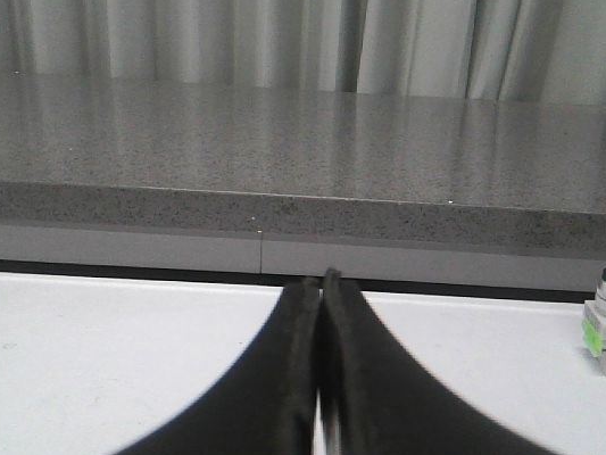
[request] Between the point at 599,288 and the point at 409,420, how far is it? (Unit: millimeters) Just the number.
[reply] 429
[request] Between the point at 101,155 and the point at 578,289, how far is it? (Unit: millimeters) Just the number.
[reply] 512
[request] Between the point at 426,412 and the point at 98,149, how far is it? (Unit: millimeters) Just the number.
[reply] 621
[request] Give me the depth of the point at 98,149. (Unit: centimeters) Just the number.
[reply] 63.1
